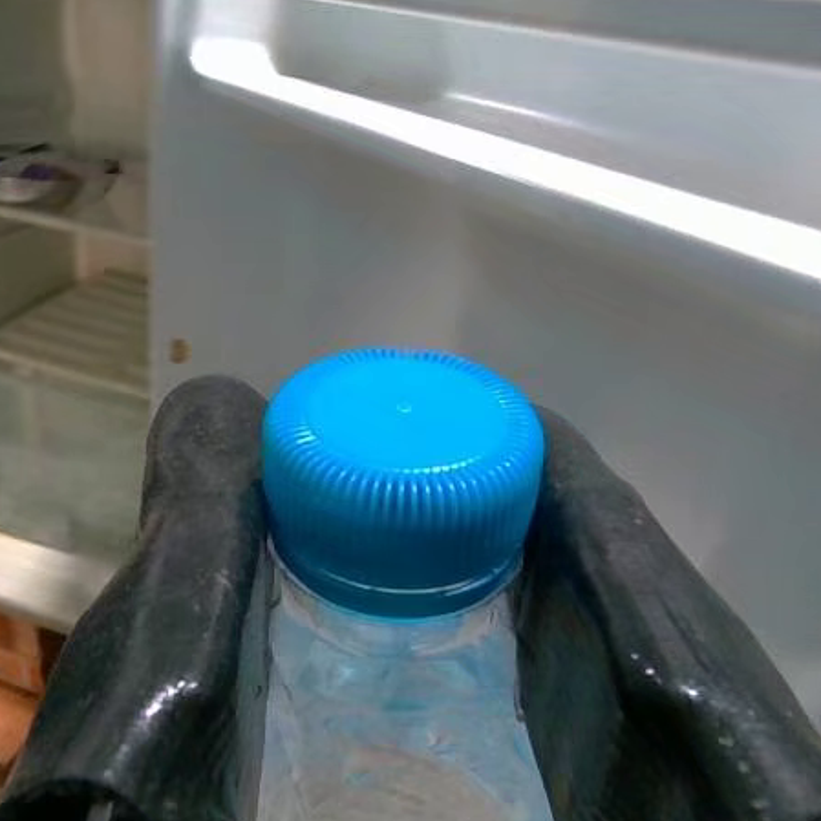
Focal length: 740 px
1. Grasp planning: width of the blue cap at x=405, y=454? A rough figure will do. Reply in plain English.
The true width of the blue cap at x=405, y=454 is 3 centimetres.
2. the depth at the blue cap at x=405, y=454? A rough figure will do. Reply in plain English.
The depth of the blue cap at x=405, y=454 is 7 centimetres.
